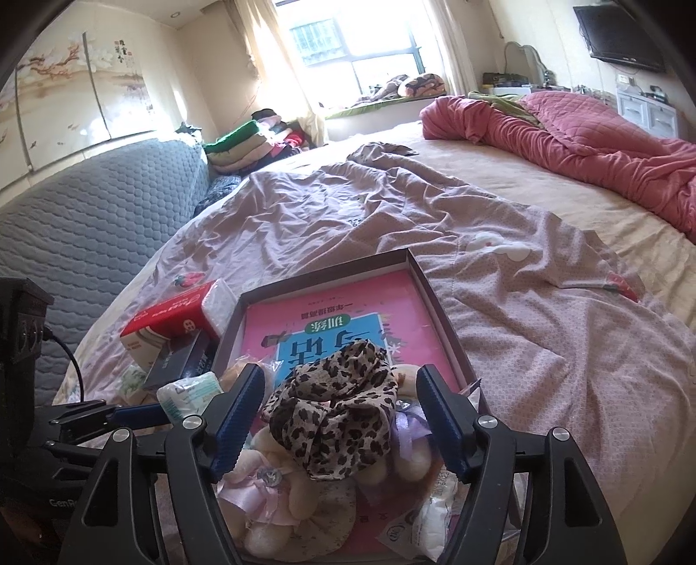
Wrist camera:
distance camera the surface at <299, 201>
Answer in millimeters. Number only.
673
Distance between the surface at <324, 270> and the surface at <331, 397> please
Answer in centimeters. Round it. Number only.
20
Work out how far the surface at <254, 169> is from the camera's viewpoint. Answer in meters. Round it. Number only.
1.66
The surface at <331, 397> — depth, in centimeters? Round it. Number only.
15
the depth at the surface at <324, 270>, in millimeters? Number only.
324
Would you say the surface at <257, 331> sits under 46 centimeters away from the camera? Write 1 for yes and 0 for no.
1
